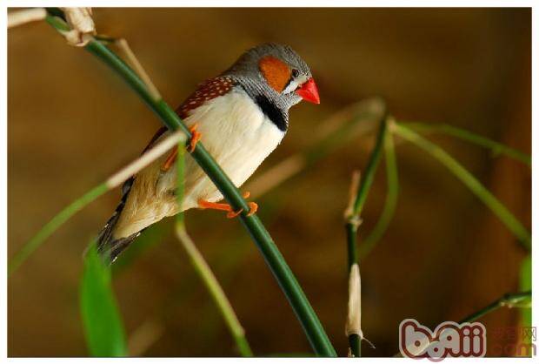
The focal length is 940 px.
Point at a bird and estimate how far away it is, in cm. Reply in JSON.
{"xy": [224, 134], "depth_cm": 33.5}
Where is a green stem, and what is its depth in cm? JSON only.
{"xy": [232, 198], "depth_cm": 29.3}
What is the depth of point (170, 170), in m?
0.339
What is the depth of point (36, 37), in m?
0.472
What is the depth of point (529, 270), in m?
0.374
